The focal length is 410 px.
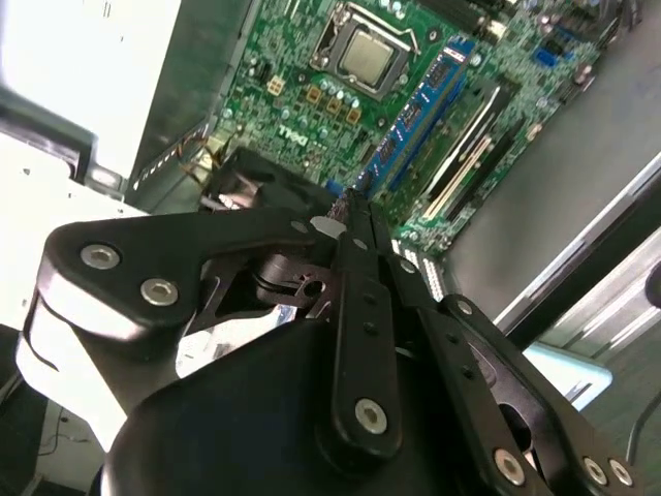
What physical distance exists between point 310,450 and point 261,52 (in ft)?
1.06

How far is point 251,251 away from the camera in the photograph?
4.00 inches

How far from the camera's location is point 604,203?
22.3 cm

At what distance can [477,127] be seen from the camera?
273mm

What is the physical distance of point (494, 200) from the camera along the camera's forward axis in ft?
1.20

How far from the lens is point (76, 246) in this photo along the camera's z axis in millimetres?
73

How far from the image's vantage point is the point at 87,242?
7.5 centimetres

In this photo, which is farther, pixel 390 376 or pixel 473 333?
pixel 473 333

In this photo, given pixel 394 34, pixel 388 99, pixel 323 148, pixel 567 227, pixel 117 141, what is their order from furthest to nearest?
pixel 323 148 → pixel 388 99 → pixel 394 34 → pixel 567 227 → pixel 117 141

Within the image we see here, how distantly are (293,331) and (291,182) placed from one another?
23.9 centimetres

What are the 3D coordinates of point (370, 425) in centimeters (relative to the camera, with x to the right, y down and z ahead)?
(0.7, 2.9, 6.5)

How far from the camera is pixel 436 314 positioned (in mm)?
104

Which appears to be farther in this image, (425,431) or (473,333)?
(473,333)

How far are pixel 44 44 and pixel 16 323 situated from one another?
45.4 cm

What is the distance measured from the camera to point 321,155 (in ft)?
1.19

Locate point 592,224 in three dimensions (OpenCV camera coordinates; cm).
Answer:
(14.2, -1.1, 21.9)

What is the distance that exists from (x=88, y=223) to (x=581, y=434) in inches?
4.49

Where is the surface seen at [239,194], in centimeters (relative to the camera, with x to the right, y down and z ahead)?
(-6.0, -3.3, 27.4)

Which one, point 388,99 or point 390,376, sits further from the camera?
point 388,99

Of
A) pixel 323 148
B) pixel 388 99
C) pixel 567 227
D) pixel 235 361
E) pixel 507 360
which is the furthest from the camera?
pixel 323 148

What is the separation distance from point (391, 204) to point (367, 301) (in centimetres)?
25.5

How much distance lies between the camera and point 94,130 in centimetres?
21.6

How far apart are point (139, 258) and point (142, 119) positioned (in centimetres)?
16.2
